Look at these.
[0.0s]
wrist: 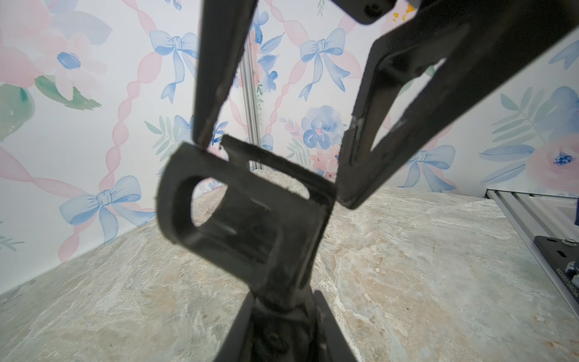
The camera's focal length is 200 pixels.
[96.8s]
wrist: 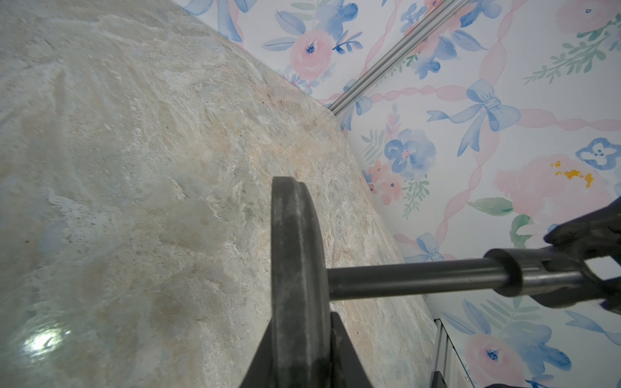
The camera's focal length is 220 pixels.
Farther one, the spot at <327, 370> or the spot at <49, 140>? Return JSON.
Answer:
{"answer": "spot at <49, 140>"}
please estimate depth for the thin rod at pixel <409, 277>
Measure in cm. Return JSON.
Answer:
{"answer_cm": 11.8}
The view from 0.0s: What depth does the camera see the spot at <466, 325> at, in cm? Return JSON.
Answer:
{"answer_cm": 22.2}
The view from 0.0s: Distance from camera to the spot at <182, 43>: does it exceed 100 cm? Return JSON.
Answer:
{"answer": false}
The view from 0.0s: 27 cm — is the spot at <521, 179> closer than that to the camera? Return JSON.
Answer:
{"answer": false}
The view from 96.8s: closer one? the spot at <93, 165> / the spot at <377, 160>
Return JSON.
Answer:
{"answer": "spot at <93, 165>"}
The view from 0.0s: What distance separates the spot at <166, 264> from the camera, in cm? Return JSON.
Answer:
{"answer_cm": 35.2}
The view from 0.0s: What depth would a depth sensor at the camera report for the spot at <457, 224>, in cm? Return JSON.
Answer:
{"answer_cm": 38.4}
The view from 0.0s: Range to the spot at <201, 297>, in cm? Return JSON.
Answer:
{"answer_cm": 28.4}
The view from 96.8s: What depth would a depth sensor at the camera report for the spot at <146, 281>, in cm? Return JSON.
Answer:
{"answer_cm": 16.5}
